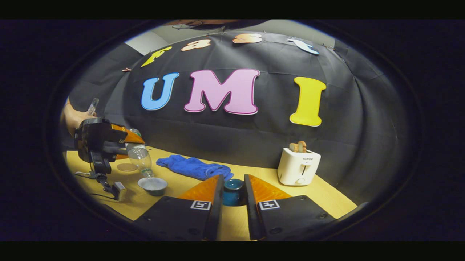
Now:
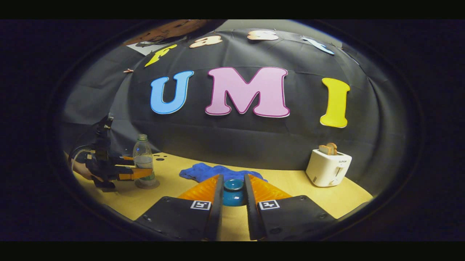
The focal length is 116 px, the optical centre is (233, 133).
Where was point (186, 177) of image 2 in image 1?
[161, 165]
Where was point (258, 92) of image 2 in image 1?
[229, 91]
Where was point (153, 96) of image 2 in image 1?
[144, 94]
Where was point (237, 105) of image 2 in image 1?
[211, 103]
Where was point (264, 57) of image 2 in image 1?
[242, 60]
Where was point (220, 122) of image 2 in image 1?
[196, 118]
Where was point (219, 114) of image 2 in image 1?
[195, 111]
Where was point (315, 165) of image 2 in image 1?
[283, 162]
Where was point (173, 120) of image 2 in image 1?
[158, 115]
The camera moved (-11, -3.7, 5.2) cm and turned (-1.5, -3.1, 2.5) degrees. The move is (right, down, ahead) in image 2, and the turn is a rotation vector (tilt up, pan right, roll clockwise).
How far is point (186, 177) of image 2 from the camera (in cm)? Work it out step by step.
Same point in image 1: (161, 165)
Lens distortion: too large to triangulate
Depth ~ 41.7 cm
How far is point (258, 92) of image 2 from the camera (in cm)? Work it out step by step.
Same point in image 1: (229, 91)
Lens distortion: too large to triangulate
Depth ~ 48.6 cm
